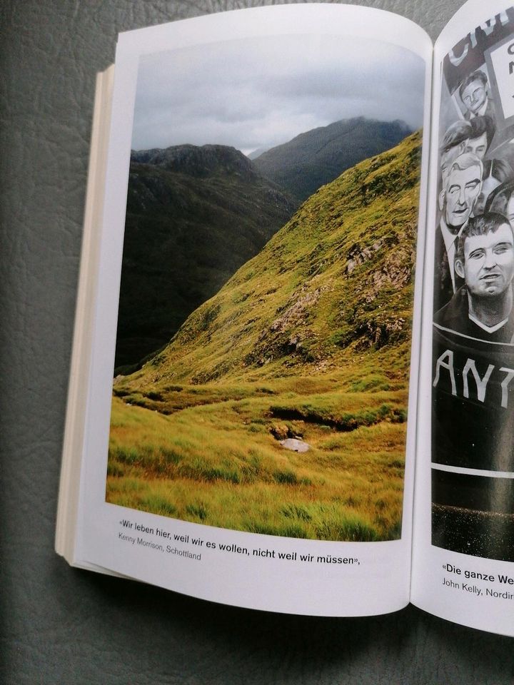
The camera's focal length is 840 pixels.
The book page at (261,312) is how far from the camera? Reply in plain English.
Answer:
The depth is 278mm.
How long is the book page at (261,312)? Reply in plain English.
Answer:
close to 198mm
width of the book page at (261,312)? Reply in plain English.
Answer:
Somewhere near 106mm.
